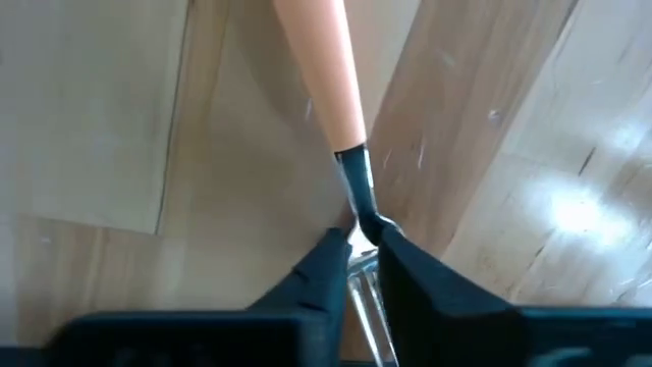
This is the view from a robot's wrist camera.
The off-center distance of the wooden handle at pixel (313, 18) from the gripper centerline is 0.014 metres left.
